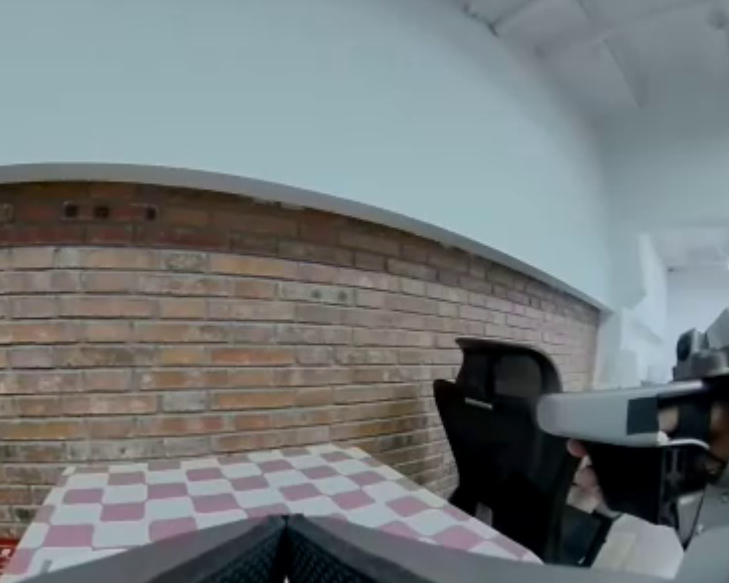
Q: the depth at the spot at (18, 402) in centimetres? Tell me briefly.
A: 36.0 centimetres, roughly.
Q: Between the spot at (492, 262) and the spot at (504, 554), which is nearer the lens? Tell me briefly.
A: That's the spot at (504, 554).
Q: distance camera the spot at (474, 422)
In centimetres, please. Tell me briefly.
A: 81.1 centimetres from the camera.
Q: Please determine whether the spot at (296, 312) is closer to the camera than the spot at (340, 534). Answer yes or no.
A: no
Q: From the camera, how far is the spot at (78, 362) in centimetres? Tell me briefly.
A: Approximately 46.6 centimetres.
